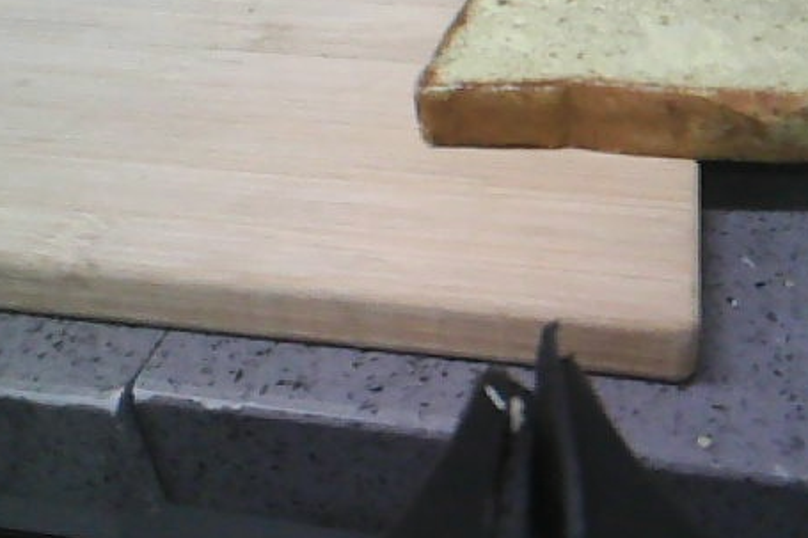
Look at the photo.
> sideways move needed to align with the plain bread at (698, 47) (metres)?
Roughly 0.047 metres to the right.
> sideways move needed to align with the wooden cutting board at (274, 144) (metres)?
Roughly 0.069 metres to the left.
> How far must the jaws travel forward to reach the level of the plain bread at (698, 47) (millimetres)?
The plain bread at (698, 47) is 147 millimetres ahead.
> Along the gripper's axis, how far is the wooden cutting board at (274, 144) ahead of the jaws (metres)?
Roughly 0.130 metres ahead of the tips.
